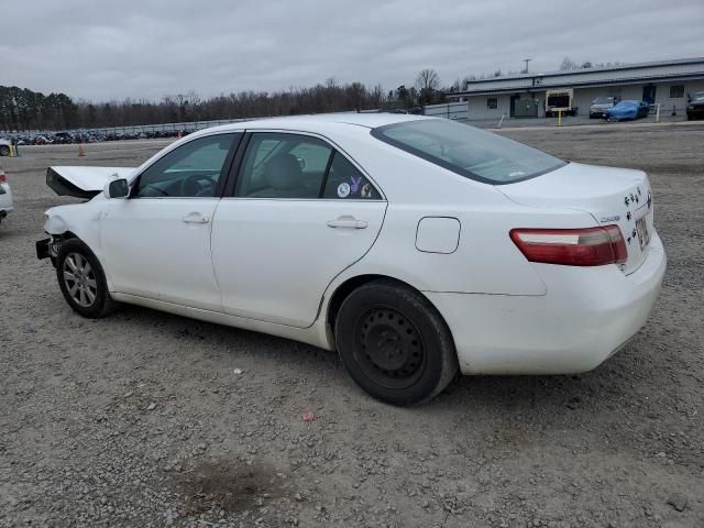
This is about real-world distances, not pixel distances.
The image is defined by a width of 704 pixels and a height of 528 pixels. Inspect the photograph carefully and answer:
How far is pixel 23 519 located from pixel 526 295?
2.48m

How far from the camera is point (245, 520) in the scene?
2.53 meters

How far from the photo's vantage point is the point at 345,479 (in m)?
2.78

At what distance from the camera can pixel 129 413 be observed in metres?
3.46

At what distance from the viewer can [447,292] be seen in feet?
9.57

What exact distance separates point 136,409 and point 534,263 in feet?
7.99

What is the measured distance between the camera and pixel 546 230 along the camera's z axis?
271cm

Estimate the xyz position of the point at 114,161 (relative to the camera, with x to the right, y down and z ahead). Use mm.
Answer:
(-11274, -4892, 27719)

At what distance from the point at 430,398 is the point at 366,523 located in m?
0.89

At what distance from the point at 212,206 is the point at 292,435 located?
1.61 m

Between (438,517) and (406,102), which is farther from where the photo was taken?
(406,102)

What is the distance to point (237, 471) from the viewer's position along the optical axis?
2.87 m

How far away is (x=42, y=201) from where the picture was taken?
1352cm

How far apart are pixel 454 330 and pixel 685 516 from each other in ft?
4.07

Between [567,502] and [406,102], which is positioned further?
[406,102]

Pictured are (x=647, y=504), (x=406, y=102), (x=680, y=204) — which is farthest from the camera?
(x=406, y=102)

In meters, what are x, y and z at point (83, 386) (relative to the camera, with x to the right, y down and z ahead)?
(-1.76, 0.80, 3.81)

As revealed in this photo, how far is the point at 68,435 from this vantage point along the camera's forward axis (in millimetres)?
3244

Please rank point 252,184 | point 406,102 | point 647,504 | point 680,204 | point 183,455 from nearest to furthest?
point 647,504 → point 183,455 → point 252,184 → point 680,204 → point 406,102

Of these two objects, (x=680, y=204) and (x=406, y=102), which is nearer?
(x=680, y=204)

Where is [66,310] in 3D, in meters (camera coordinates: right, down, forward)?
(-2.60, 0.43, 5.30)

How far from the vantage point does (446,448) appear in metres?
2.96

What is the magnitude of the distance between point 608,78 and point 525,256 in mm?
62766
